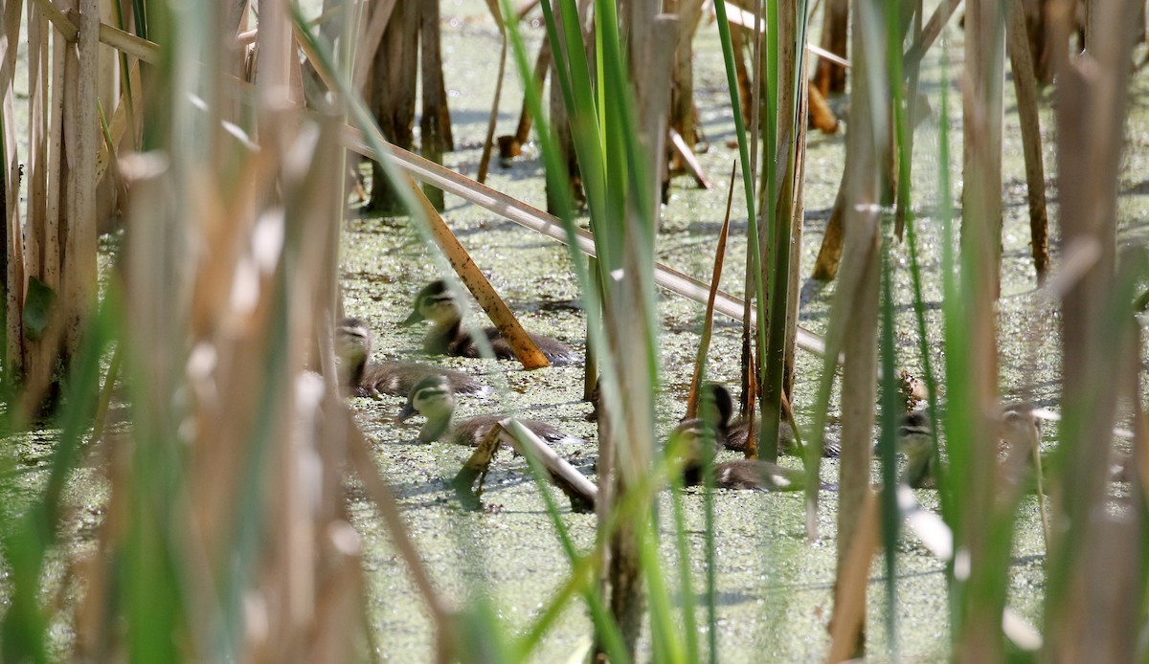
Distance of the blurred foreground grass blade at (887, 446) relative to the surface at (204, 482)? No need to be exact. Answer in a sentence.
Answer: The 3D distance between the surface at (204, 482) and the blurred foreground grass blade at (887, 446) comes to 436 mm.
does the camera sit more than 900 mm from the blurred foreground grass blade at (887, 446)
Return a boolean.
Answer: true
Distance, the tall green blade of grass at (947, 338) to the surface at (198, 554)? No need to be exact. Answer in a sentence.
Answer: The tall green blade of grass at (947, 338) and the surface at (198, 554) are 468 mm apart.
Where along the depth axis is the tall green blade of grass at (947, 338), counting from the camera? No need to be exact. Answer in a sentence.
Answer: The distance between the camera and the tall green blade of grass at (947, 338) comes out to 1268 mm.
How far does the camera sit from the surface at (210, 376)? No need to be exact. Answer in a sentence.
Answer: The distance between the lens and the surface at (210, 376) is 1203 mm.
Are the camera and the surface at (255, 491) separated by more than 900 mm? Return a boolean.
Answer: true
